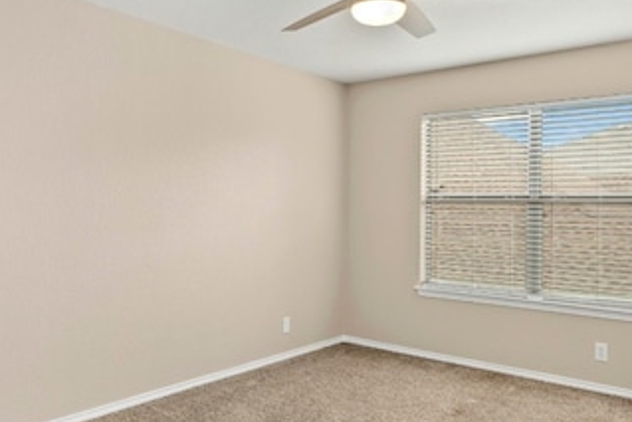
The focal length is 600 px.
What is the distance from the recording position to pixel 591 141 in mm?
4349

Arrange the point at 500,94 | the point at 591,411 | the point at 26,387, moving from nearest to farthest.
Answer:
1. the point at 26,387
2. the point at 591,411
3. the point at 500,94

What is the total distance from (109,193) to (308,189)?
1.97 m

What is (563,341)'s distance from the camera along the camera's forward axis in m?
4.40

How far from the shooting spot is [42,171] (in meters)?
3.18

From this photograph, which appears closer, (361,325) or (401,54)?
(401,54)

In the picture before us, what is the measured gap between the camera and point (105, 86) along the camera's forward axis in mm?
3495

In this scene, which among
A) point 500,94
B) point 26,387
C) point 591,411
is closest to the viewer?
point 26,387

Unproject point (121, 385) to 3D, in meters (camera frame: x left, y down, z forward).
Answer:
(1.20, 1.07, 3.63)

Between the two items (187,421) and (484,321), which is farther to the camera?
(484,321)

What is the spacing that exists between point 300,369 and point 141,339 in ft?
4.45

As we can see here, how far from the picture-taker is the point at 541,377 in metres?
4.46

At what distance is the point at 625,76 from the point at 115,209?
3464 millimetres

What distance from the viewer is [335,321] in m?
5.45

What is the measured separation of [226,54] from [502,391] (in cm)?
305

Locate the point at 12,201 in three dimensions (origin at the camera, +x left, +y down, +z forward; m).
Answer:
(1.60, -0.05, 3.05)

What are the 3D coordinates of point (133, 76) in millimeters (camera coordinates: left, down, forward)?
(1144, -842, 3657)

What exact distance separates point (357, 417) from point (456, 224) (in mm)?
1978

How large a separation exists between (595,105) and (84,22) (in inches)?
136

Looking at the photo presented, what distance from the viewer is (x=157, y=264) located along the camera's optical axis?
384 cm

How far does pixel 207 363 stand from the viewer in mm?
4222

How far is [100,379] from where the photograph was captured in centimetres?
351

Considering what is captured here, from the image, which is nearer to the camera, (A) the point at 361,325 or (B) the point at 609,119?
(B) the point at 609,119
